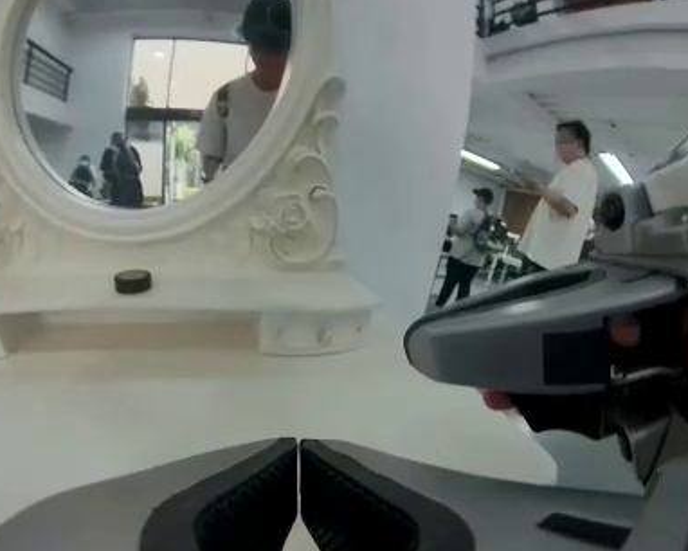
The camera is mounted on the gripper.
- farther of point column 126, row 469 and point column 478, row 85: point column 478, row 85
- point column 321, row 393 z-depth: 31.3 cm
- more distant: point column 170, row 143 or point column 523, row 137: point column 523, row 137
- camera depth of point column 427, row 395: 34.5 cm
